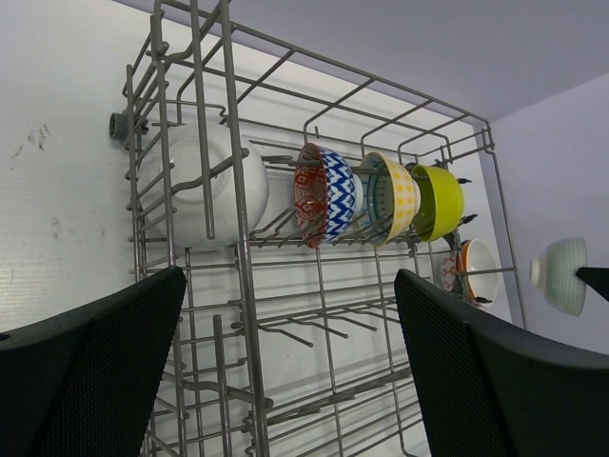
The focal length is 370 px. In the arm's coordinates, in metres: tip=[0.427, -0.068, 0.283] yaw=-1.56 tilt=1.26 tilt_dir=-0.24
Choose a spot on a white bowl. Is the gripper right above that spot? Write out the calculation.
White bowl: at (188, 232)
Going straight down, the gripper lands at: (244, 285)
Error right in the picture ≈ 0.018 m (measured parallel to the ground, though from here the point appears left of the landing spot)
Error up in the picture ≈ 0.062 m
Picture right, in the arm's axes = (cos(yaw), sin(yaw)) = (cos(-1.56), sin(-1.56)) = (0.011, -1.000)
Picture up, in the arm's axes = (-sin(yaw), cos(yaw)) = (1.000, 0.011)
Move = error right * picture right + error up * picture up = 0.018 * (0.011, -1.000) + 0.062 * (1.000, 0.011) = (0.062, -0.017) m
Target = tip + move = (0.427, -0.068) + (0.062, -0.017) = (0.489, -0.085) m
Length of the move = sqrt(0.062^2 + (-0.017)^2) = 0.064 m
Lined up (within 0.02 m)? 0.064 >= 0.02, so no
